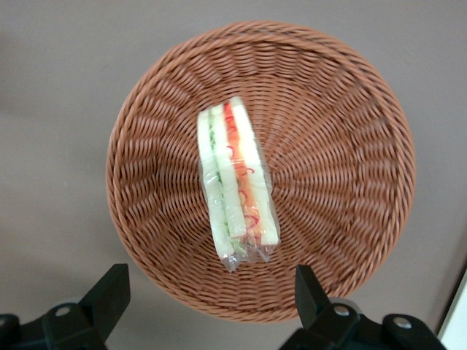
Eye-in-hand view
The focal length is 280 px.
To be in line with the reddish-brown woven basket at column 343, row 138, the fingertips should slide 0.127 meters to the right.
For alignment with the sandwich, the direction of travel is right.
In the gripper frame, the vertical correction needed to align with the sandwich is 0.041 meters up.
In the pointing direction, the distance still to close between the jaws and the reddish-brown woven basket is 0.149 meters.
In image space, the end effector points at the reddish-brown woven basket after moving up.
The gripper's remaining advance to be level with the sandwich is 0.066 meters.
